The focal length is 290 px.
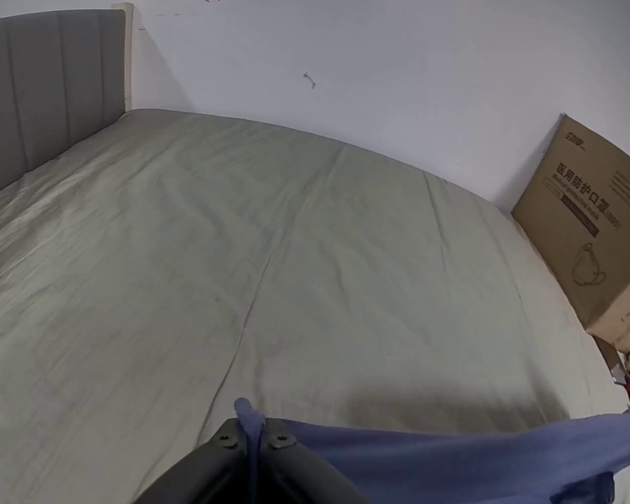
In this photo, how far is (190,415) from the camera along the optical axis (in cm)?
19.9

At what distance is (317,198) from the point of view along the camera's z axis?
0.55 meters

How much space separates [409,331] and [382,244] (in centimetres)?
17.9

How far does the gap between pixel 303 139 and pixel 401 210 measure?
381 millimetres

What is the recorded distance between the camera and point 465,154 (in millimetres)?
964

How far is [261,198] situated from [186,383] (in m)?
0.34

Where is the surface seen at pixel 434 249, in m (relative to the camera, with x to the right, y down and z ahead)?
(0.234, -0.011, 0.548)

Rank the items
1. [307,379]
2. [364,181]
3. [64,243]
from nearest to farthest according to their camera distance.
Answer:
[307,379] → [64,243] → [364,181]

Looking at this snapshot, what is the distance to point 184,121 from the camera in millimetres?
745

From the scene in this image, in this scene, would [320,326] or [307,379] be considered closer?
[307,379]

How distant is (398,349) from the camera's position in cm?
32.8

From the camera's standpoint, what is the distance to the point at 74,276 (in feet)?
0.84

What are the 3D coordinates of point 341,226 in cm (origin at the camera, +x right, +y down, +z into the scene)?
(4.6, -4.4, 49.6)

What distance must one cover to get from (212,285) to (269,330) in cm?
8.6

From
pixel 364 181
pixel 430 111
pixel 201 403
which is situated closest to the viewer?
pixel 201 403

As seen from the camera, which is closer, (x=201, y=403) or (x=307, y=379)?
(x=201, y=403)

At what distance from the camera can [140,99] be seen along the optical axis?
80.7 cm

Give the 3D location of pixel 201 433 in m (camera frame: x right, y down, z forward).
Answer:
(-0.087, 0.146, 0.190)

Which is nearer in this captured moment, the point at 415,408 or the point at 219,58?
the point at 415,408

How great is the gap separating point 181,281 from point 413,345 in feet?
0.95

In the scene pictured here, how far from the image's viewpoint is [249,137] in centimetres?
73.0

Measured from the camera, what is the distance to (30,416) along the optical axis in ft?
0.44

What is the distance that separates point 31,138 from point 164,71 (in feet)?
1.71
